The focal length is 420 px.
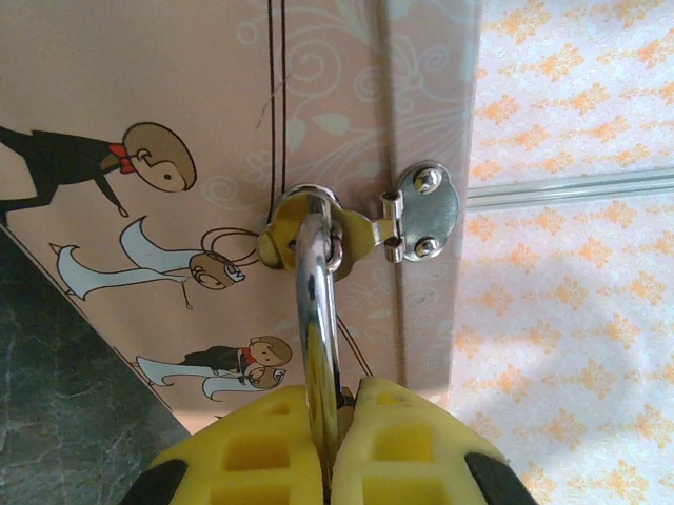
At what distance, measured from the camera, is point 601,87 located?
0.583 metres

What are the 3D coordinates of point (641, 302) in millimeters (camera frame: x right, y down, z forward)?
(513, 81, 679)

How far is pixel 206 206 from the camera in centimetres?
9.7

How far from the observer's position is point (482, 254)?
0.759 metres

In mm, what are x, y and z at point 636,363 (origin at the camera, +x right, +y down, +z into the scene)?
(477, 172, 642)

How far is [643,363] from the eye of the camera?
64.0 cm

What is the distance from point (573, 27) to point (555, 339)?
45.8 cm

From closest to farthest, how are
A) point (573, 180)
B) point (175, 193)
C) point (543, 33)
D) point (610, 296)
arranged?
point (175, 193) < point (543, 33) < point (610, 296) < point (573, 180)

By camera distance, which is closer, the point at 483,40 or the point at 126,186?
the point at 126,186

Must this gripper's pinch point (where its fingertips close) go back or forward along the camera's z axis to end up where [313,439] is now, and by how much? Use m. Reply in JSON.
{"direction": "back", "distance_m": 0.026}

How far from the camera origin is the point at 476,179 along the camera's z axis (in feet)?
2.514

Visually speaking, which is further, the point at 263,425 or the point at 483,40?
the point at 483,40

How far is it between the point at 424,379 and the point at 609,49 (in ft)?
1.946

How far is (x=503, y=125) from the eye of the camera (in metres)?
0.646

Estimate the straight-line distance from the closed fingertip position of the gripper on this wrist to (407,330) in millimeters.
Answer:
37

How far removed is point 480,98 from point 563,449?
531 mm

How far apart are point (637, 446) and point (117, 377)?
2.391 feet

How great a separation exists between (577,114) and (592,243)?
9.50 inches

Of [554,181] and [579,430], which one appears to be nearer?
[579,430]

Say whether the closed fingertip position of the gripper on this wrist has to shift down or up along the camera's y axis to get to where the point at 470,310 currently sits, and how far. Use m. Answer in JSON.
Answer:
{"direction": "down", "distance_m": 0.065}

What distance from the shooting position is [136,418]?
0.147 meters

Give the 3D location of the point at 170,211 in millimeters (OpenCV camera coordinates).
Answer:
(-38, -10, 98)

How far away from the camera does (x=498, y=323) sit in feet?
2.300

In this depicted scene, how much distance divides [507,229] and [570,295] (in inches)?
6.15

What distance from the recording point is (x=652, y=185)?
74.5 cm

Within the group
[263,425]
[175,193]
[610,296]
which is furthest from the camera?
[610,296]

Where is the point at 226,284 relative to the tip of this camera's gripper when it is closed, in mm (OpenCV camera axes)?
(-29, -26, 18)
